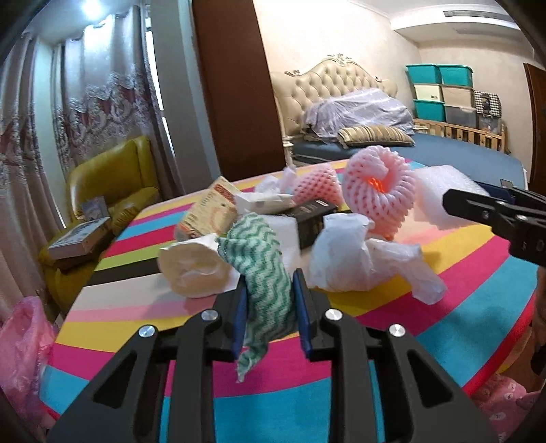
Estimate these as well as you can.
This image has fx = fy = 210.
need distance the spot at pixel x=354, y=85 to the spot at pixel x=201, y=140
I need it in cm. About 190.1 cm
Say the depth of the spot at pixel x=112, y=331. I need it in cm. About 16.8 cm
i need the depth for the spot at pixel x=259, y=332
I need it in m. About 0.102 m
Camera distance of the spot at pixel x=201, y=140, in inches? About 56.4 in
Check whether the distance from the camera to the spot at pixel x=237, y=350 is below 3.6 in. Yes
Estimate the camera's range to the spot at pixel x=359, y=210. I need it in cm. About 19.2 cm
